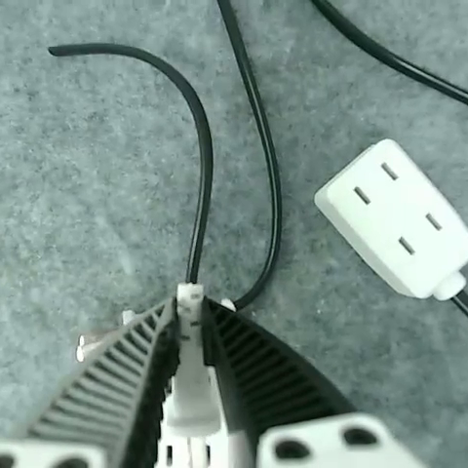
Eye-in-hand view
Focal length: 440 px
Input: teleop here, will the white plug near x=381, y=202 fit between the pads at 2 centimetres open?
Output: nope
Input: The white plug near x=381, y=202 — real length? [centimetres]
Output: 5.8 centimetres
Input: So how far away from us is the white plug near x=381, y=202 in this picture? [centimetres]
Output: 14.2 centimetres
